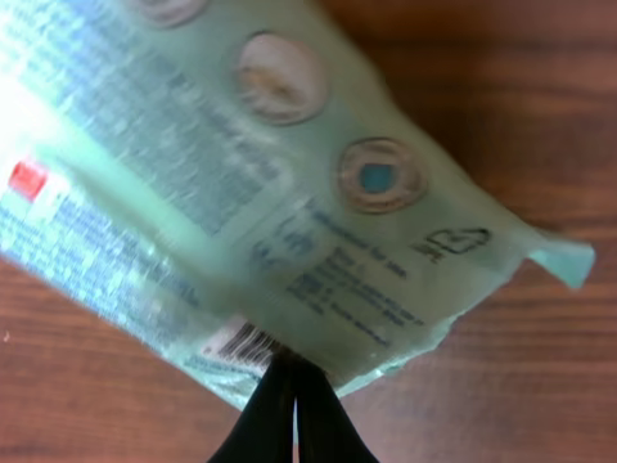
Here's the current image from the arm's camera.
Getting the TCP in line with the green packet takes 2.2 cm left and 5.6 cm up.
